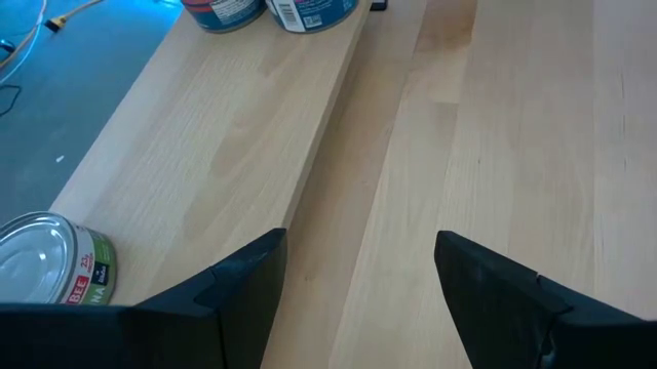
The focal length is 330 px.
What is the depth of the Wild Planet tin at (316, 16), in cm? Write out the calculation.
Real size ≈ 5.7 cm
Edges: (274, 16), (346, 16)
Size in the image = 346 − 274 = 72 px
Depth = focal length × real size ÷ size in the image = 330 × 5.7 ÷ 72 = 26.1 cm
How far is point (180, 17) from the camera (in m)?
0.323
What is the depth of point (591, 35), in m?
0.253
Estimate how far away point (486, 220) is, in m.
0.212
